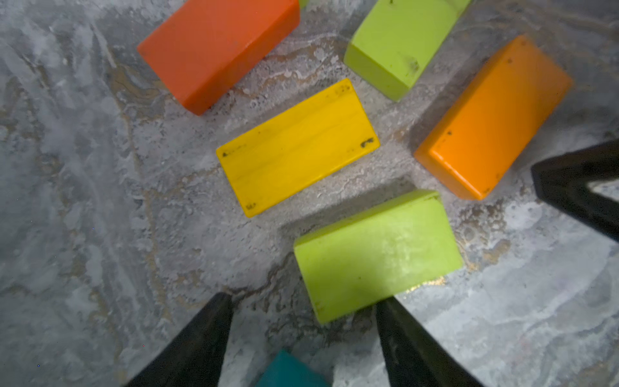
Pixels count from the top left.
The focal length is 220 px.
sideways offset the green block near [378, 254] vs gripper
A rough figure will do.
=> 0.03 m right
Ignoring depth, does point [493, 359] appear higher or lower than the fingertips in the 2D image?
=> lower
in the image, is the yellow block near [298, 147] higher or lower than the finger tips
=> higher
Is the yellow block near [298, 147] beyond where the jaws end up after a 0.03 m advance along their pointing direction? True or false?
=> false
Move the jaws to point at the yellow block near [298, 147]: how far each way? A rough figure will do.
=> 0.00 m left; 0.06 m up
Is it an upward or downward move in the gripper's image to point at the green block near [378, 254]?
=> up
